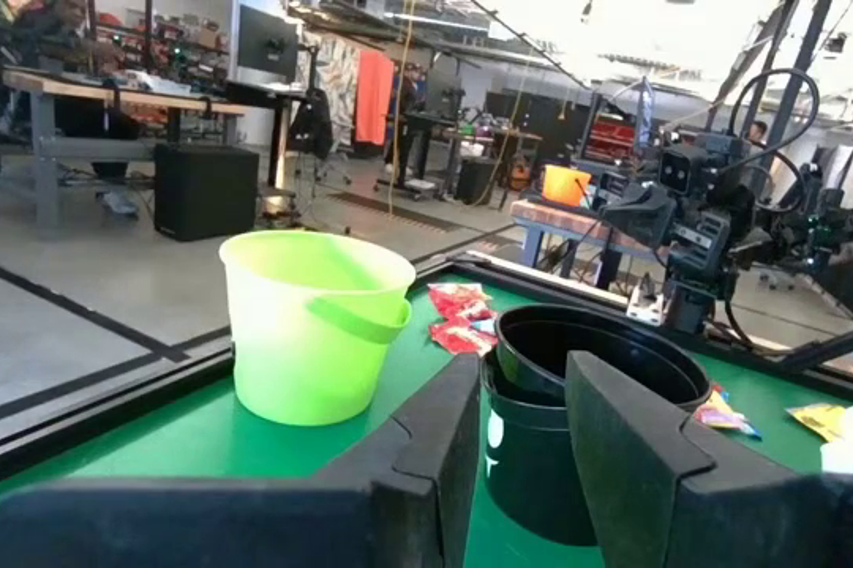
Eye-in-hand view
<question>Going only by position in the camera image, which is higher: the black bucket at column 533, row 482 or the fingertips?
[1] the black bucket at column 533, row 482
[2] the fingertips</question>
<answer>[2] the fingertips</answer>
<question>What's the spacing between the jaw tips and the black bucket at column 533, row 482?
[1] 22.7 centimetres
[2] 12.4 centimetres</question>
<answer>[1] 22.7 centimetres</answer>
